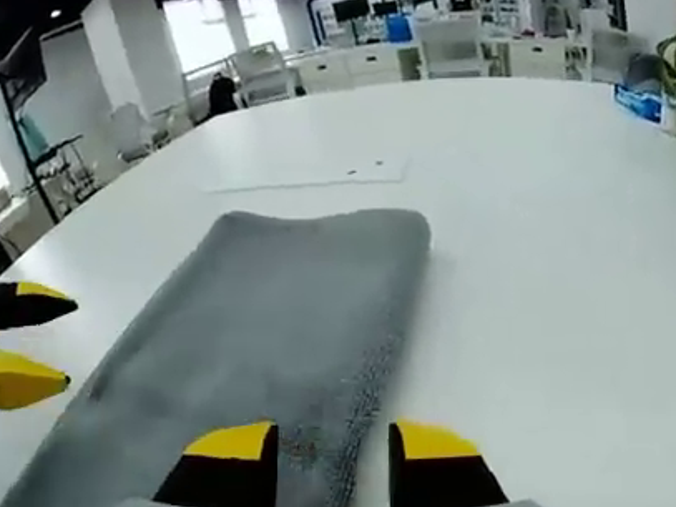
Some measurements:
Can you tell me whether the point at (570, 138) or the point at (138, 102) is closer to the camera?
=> point at (570, 138)
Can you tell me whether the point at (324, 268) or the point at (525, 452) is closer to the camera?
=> point at (525, 452)
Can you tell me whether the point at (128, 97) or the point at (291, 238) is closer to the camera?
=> point at (291, 238)
